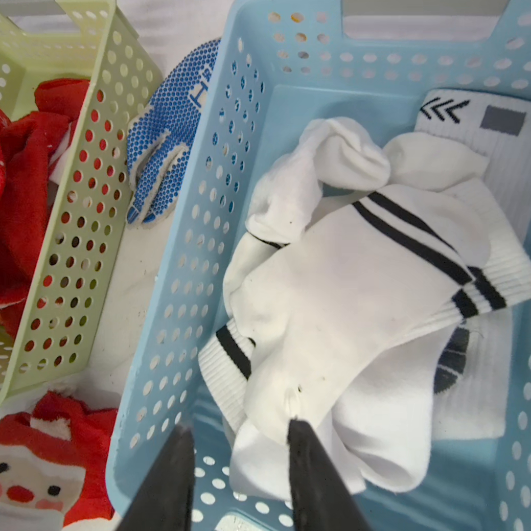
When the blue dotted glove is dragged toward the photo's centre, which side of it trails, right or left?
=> left
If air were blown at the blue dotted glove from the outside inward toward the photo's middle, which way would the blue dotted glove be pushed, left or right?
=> right
